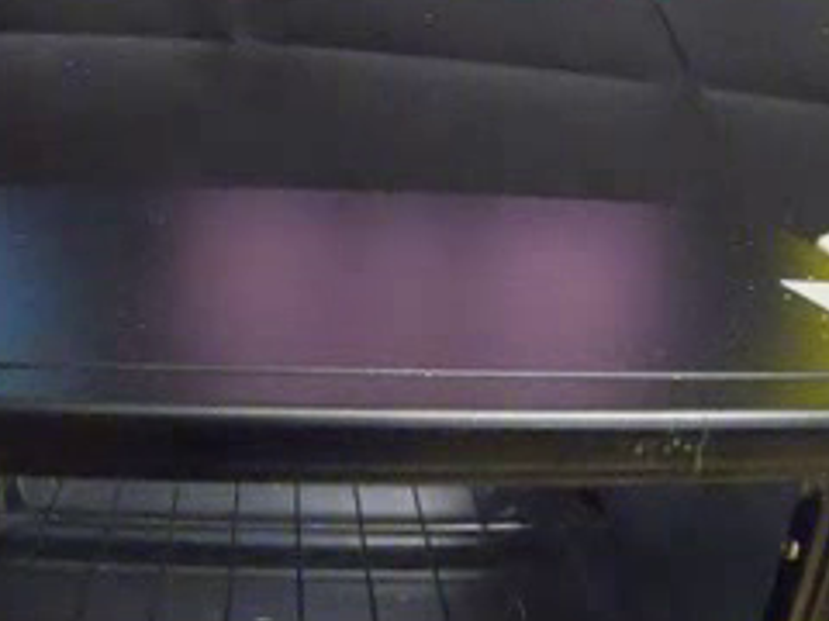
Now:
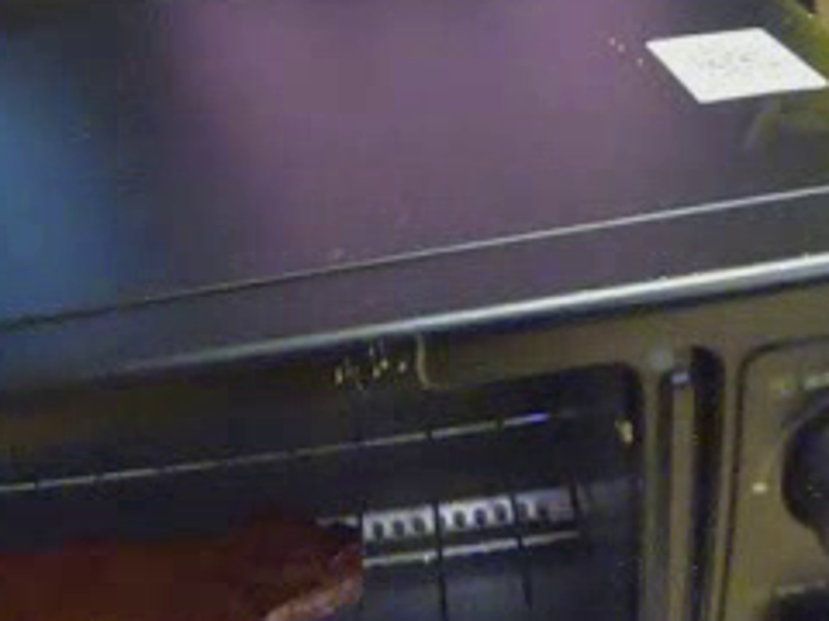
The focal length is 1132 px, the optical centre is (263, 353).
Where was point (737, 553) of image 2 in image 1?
out of view
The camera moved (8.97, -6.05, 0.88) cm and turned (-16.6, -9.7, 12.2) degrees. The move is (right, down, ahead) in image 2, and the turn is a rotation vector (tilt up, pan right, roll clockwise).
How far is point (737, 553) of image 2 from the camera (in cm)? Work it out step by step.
In image 1: out of view, so can't triangulate
Depth ≈ 20.1 cm
